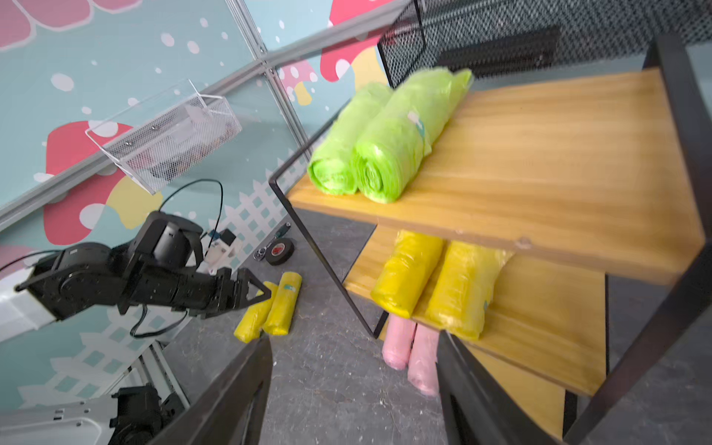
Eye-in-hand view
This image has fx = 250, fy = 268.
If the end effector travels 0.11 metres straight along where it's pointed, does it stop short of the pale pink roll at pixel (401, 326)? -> yes
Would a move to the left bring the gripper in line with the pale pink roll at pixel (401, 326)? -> no
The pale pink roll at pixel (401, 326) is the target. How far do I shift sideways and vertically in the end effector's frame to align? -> 0.085 metres to the right; 0.260 metres down
